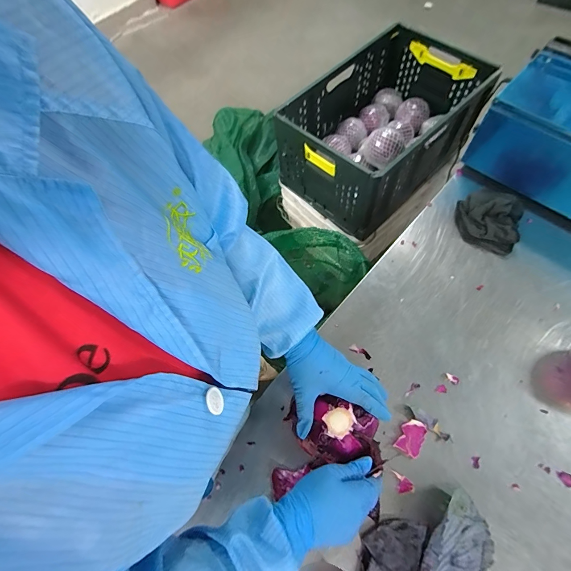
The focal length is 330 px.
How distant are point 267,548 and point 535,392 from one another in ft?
1.720

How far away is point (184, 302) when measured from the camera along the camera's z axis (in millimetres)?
242

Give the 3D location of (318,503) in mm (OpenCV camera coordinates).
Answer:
(39, 258, 391)

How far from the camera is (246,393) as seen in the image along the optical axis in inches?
10.95

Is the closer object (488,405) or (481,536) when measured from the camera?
(481,536)

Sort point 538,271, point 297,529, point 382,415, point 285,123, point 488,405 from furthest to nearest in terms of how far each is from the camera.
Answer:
point 285,123, point 538,271, point 488,405, point 382,415, point 297,529

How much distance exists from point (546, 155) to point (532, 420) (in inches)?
20.64

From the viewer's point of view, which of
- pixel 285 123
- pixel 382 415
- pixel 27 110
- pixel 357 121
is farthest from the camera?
pixel 357 121

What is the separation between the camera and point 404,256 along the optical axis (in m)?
0.711

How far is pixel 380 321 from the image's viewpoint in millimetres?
645

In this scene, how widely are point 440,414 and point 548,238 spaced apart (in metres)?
0.472

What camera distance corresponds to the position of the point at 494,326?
0.632 m

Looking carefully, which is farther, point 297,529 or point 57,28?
point 297,529

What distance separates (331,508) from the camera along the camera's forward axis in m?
0.389

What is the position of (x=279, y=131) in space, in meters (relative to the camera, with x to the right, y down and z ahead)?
(-0.018, -0.487, 1.044)

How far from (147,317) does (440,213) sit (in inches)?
28.68

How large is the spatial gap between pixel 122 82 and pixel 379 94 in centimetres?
135.0

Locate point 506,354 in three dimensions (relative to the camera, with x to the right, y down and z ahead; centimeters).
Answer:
(40.5, 12.7, 60.6)

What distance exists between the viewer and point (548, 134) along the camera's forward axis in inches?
25.43

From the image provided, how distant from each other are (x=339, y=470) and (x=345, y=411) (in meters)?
0.072

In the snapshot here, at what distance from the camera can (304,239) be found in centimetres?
93.9

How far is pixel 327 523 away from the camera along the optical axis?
384 mm

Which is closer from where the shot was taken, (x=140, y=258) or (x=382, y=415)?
(x=140, y=258)
